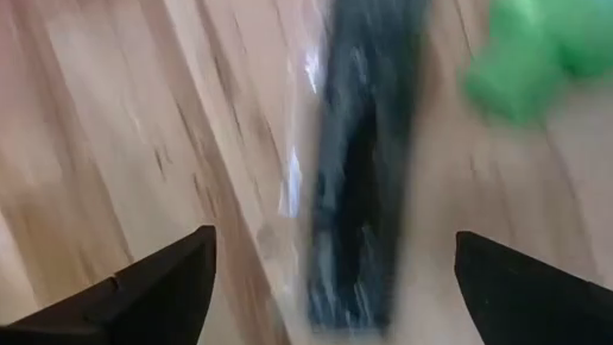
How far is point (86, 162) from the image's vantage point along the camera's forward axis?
129mm

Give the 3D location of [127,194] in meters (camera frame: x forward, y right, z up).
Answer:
(0.128, -0.060, -0.007)

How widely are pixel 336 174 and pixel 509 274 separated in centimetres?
5.2

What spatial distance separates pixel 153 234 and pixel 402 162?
8.5 cm

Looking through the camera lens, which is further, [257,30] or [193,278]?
[257,30]

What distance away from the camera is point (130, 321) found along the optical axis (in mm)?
62

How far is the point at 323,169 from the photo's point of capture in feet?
0.38

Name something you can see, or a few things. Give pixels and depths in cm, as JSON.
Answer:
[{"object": "green bottle", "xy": [561, 24], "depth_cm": 8.6}, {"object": "wrapped black comb", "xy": [365, 173], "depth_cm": 11.2}]

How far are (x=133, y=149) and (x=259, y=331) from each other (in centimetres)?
7.4

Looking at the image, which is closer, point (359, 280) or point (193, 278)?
point (193, 278)

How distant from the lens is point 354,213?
11.3 centimetres

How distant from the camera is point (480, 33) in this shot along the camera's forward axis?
110 millimetres

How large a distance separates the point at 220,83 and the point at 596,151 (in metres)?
0.11

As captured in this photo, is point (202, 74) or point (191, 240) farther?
point (202, 74)

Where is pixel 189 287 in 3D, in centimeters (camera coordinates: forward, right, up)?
(8.4, -2.6, -2.6)

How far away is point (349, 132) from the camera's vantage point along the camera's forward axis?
0.366 ft

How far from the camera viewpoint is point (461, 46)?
111 mm

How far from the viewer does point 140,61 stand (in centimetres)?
12.4
